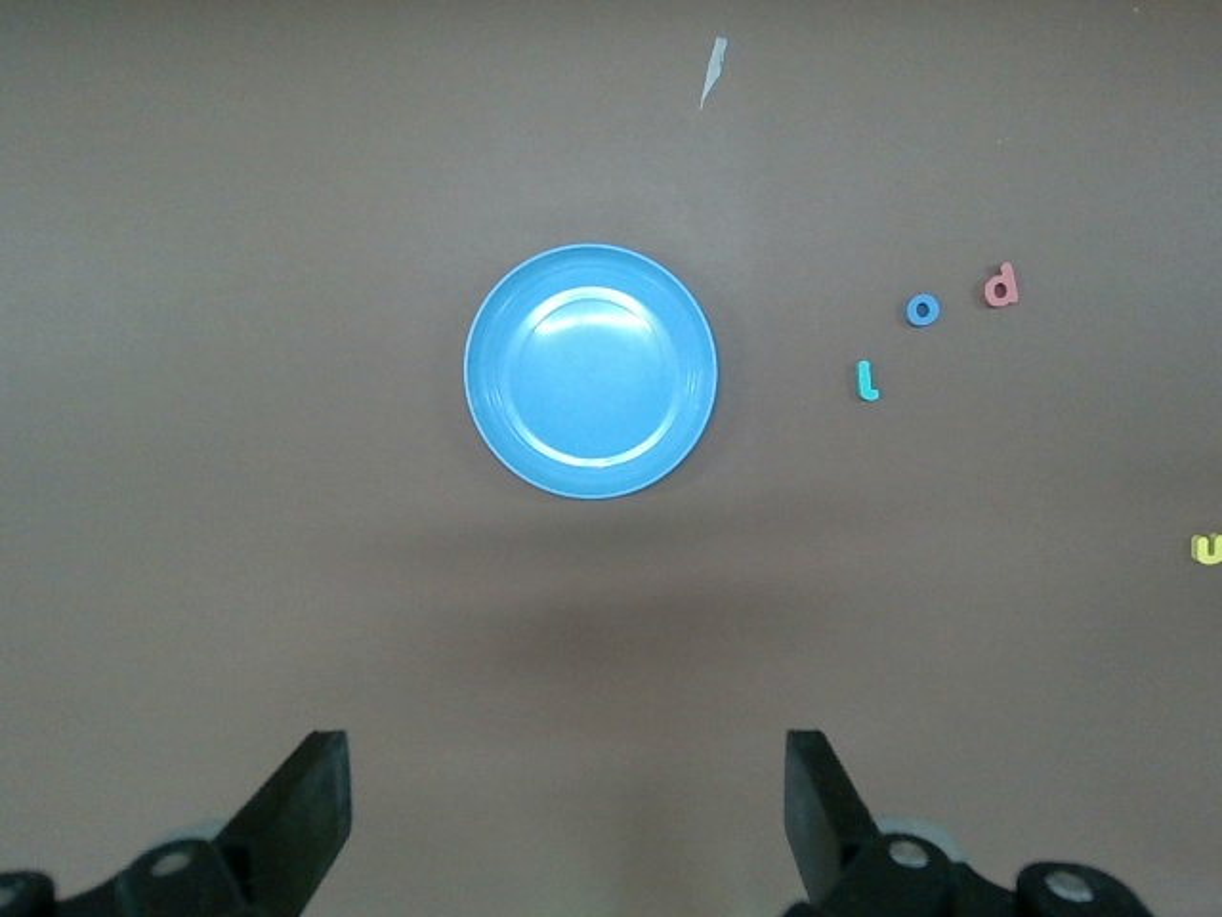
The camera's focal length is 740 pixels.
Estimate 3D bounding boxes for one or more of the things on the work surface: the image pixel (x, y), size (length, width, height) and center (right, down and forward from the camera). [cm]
1. blue plate: [590, 371]; [19.2, 19.1, 1.8]; [-1.5, -6.7, 59.3] cm

